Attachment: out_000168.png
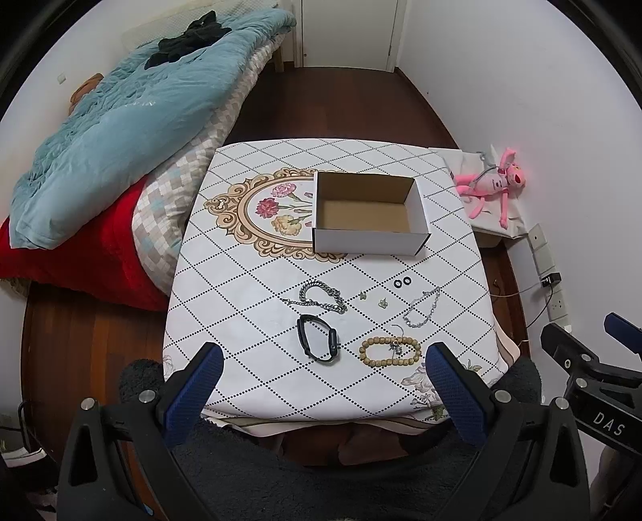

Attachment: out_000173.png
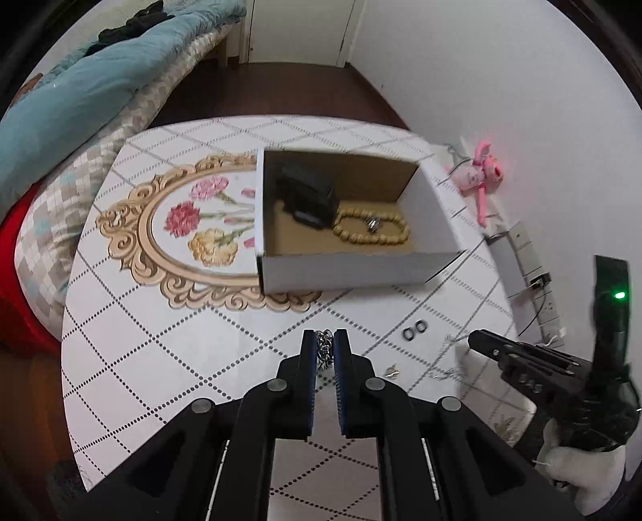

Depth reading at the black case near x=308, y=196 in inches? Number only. 9.2
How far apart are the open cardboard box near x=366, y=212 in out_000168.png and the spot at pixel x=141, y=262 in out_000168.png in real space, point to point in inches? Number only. 18.5
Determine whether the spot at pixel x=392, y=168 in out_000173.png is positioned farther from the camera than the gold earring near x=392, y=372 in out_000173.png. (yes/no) yes
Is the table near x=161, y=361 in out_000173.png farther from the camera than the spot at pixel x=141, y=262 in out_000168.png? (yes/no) no
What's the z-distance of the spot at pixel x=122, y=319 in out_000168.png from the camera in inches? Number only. 29.1
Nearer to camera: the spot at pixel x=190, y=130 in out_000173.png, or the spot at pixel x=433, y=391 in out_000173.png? spot at pixel x=433, y=391 in out_000173.png
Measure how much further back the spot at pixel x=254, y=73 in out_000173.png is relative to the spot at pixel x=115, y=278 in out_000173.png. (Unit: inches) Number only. 44.6
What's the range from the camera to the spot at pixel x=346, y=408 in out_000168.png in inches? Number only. 11.9
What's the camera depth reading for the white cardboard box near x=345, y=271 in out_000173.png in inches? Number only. 7.8
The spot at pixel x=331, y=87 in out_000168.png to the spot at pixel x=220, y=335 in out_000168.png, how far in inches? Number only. 72.9
